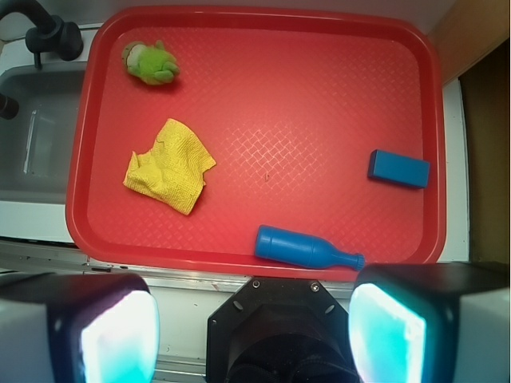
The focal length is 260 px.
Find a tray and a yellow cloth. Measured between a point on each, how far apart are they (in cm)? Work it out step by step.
Tray: pixel (80, 231), depth ≈ 29.3 cm
Yellow cloth: pixel (169, 164), depth ≈ 29.6 cm
Gap across the image ≈ 12.8 cm
Depth gap = 29.6 - 29.3 = 0.3 cm
Straight-line distance = sqrt(gap across the image^2 + depth gap^2) = sqrt(12.8^2 + 0.3^2) = 12.8 cm
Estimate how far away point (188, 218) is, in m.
0.30
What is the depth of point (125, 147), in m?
0.31
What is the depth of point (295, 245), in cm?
27.1
